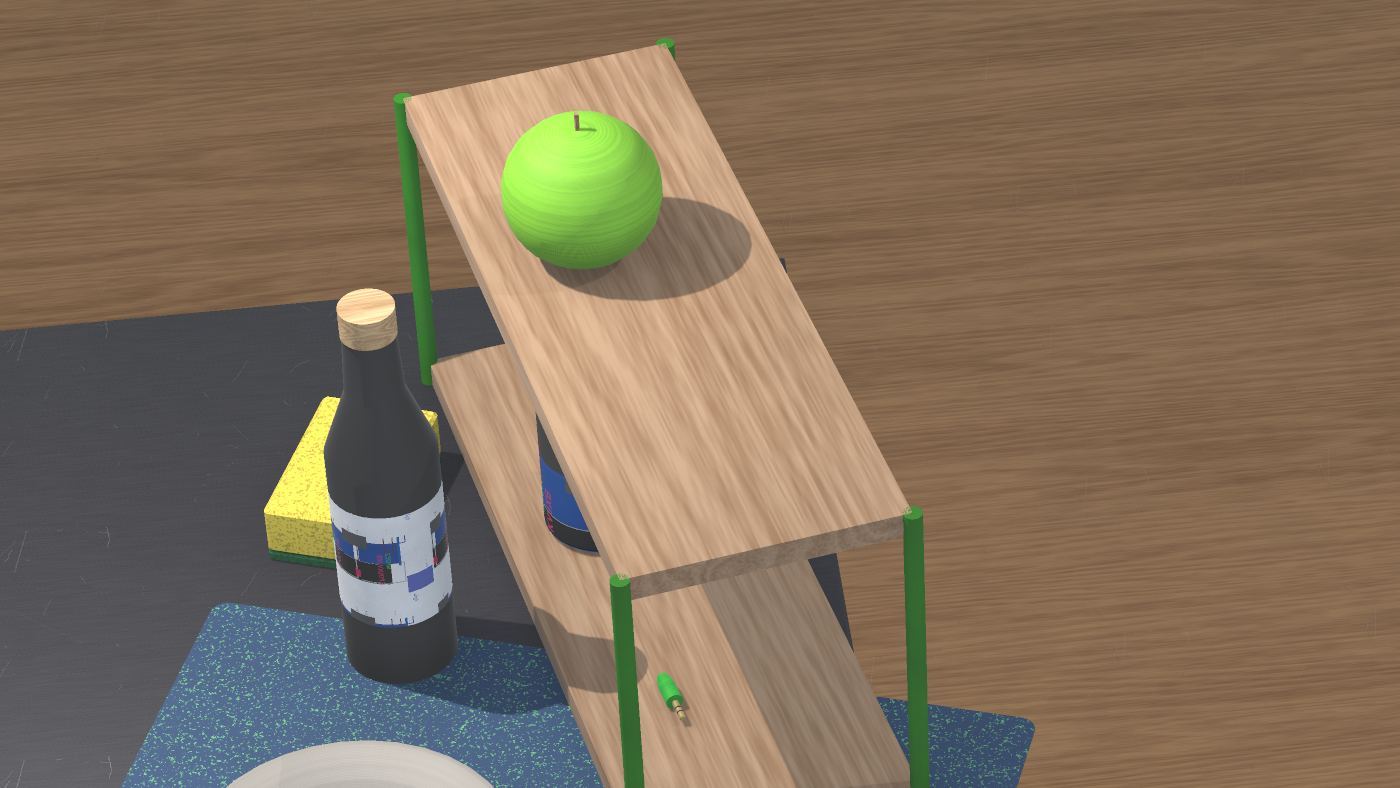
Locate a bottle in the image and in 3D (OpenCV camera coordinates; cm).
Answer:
(387, 506), at (-16.2, 5.8, 273.0)

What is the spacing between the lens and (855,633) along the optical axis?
13.816 ft

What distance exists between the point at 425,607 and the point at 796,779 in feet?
0.73

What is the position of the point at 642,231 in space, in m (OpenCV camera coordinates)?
(-0.030, -0.084, 2.731)

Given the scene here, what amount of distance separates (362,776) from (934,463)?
1.69 m

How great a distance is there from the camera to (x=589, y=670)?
2.79 m

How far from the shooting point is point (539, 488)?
2907 millimetres

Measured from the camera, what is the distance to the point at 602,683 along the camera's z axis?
109.38 inches

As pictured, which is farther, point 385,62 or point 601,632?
point 385,62

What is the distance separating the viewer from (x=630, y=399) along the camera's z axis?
267.1cm

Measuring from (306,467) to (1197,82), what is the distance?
2.02m

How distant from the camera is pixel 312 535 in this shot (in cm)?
287.1

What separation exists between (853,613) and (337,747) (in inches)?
60.07

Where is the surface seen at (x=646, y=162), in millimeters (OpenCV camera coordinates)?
(-28, -120, 2727)

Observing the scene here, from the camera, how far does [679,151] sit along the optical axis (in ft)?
9.30

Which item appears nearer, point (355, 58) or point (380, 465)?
point (380, 465)

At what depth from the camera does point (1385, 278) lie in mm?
4541
